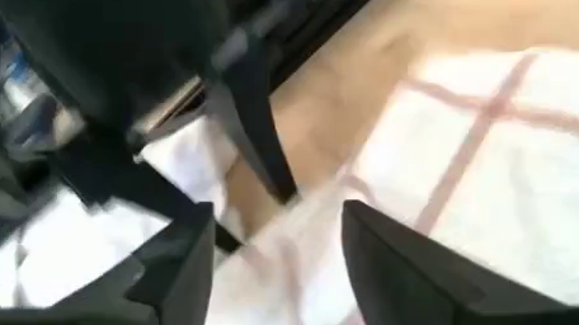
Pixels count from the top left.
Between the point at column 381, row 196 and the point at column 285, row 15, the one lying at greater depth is the point at column 285, row 15.
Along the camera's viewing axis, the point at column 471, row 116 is 7.3 inches out.
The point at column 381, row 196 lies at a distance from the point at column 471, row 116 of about 2.0 inches.
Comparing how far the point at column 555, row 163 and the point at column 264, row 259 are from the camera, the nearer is the point at column 555, row 163.
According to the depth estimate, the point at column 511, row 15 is 8.1 inches from the camera.
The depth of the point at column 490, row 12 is 8.5 inches.
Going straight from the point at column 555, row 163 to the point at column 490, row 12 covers 3.8 inches.
